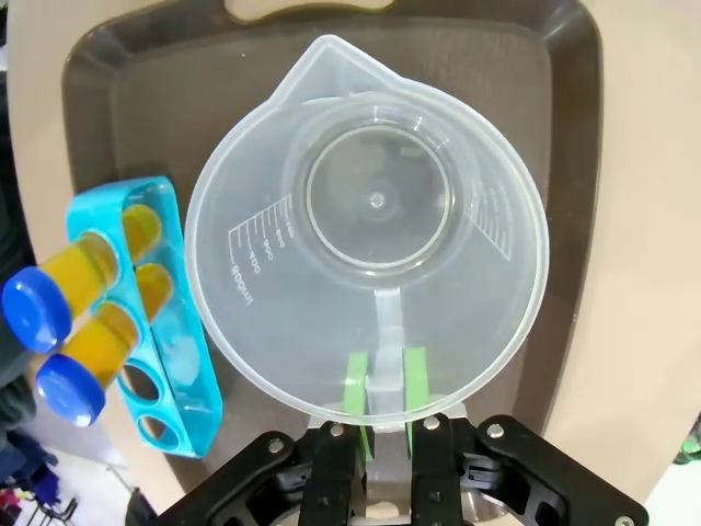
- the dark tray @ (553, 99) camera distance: 18 cm
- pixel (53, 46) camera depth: 18 cm
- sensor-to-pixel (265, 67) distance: 18 cm
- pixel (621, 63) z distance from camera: 17 cm
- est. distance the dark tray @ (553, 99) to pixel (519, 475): 18 cm
